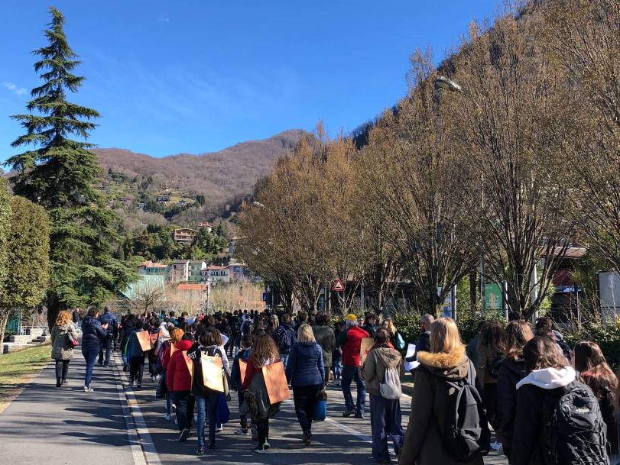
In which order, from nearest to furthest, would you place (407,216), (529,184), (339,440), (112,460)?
(112,460) → (339,440) → (529,184) → (407,216)

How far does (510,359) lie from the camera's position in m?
4.61

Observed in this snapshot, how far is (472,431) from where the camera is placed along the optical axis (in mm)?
4012

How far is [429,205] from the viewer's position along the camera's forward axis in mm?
18029

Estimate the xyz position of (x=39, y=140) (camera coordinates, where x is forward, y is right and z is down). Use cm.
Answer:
(3272, -1546, -528)

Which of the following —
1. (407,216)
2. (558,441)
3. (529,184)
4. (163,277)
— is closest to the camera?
(558,441)

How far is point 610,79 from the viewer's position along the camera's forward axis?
9632 mm

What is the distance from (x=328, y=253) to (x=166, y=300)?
3454cm

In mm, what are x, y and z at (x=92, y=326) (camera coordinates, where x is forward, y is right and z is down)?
(13264, -5086, 2195)

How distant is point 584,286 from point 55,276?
27920 mm

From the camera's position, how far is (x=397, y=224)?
1900 centimetres

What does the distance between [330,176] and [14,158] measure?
59.1ft

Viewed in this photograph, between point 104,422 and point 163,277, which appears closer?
point 104,422

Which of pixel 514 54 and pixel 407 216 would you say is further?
pixel 407 216

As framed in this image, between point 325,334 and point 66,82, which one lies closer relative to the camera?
point 325,334

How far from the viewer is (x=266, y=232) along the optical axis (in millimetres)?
33019

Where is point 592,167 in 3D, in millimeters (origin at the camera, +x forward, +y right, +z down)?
(9732, 4646, -1065)

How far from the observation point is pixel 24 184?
108 feet

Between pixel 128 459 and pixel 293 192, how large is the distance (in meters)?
24.6

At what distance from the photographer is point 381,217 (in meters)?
19.4

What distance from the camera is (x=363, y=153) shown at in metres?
20.6

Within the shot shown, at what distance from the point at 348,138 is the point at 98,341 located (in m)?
20.8

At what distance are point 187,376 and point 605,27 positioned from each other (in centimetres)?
903
